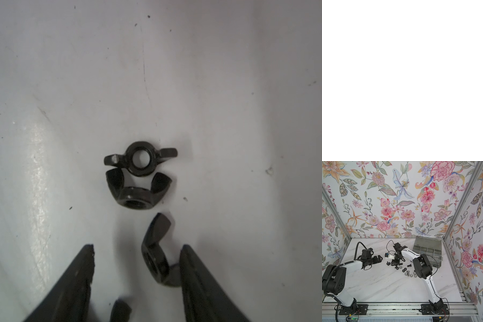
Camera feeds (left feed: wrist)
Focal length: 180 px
- Please report the distance between the fingertips and the black wing nut at [155, 251].
- Roughly 10 mm
